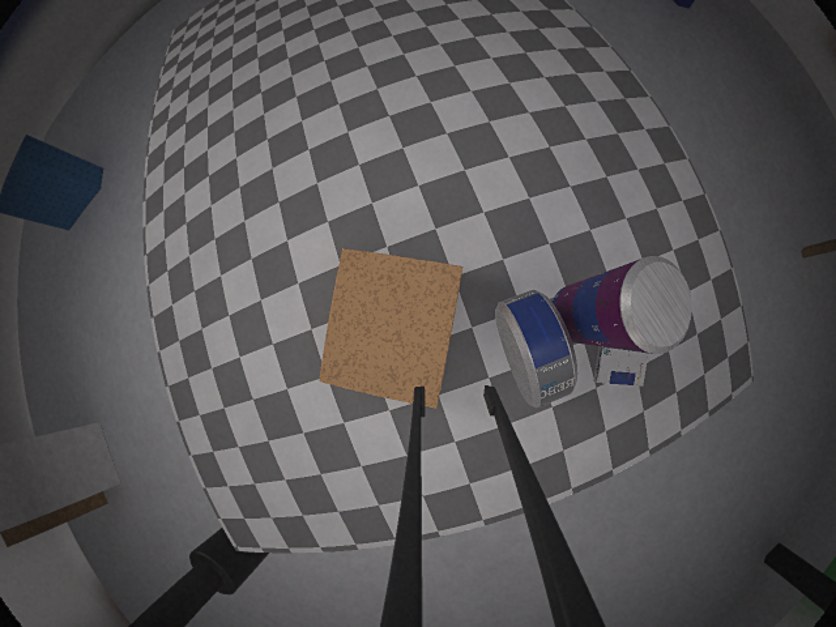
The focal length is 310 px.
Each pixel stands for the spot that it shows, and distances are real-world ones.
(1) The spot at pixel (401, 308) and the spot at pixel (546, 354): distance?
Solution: approx. 11.8 centimetres
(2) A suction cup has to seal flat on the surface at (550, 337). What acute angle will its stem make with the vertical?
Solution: approx. 13 degrees
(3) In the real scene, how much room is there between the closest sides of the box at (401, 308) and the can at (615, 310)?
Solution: approx. 8.3 centimetres
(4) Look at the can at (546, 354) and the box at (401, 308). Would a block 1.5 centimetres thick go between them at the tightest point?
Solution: yes
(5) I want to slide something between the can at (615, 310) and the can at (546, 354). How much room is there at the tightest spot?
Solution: approx. 1.4 centimetres
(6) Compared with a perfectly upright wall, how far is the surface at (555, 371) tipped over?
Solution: approx. 73 degrees
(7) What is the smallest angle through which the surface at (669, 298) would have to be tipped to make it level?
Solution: approx. 0 degrees
